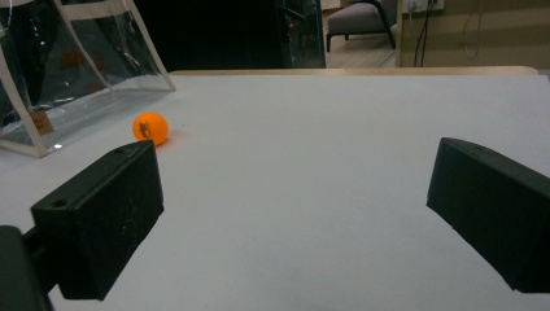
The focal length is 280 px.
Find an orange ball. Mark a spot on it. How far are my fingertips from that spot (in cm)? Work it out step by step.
Where the fingertips would meet: pixel (296, 171), depth: about 11.2 cm
Orange ball: pixel (149, 128), depth: about 32.4 cm
Ahead = object depth - fingertip depth = 32.4 - 11.2 = 21.2 cm
Right of the fingertips: about -15.2 cm
Down from the fingertips: about -3.7 cm
Distance = sqrt(ahead^2 + right^2 + down^2) = sqrt(21.2^2 + (-15.2)^2 + (-3.7)^2) = 26.3 cm
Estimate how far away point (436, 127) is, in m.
0.262
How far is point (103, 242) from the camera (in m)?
0.064
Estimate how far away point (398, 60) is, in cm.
146.3
